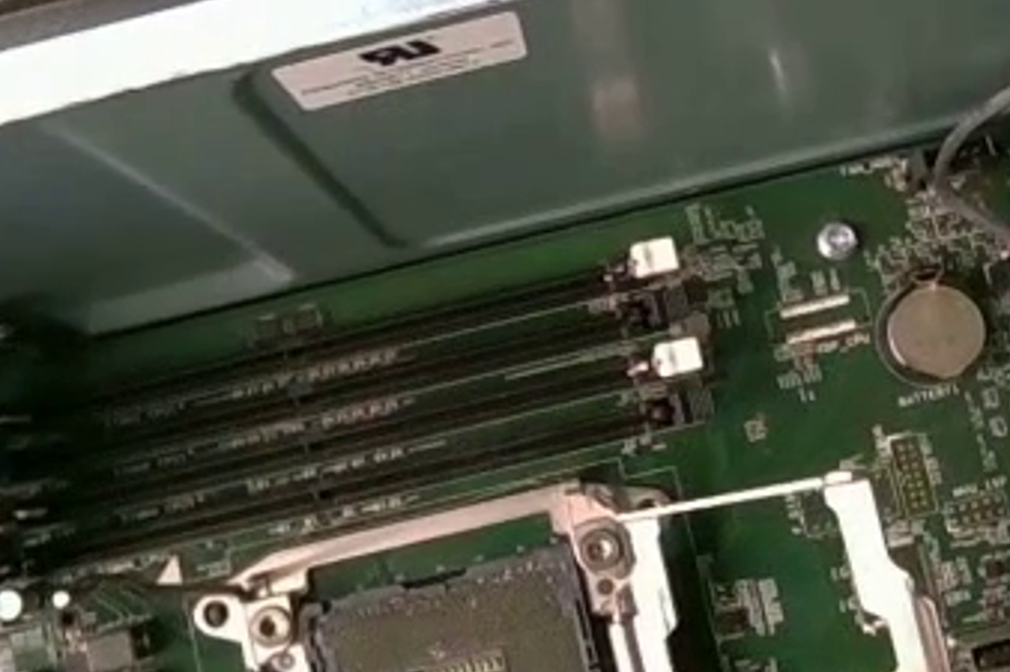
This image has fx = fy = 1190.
What width must the gripper clear to close on the round coin-cell battery?
Answer:
21 mm
Estimate, in the real 3D scene, the distance from the cpu cover at pixel (900, 640) to the green motherboard at pixel (772, 568).
Answer:
30 mm
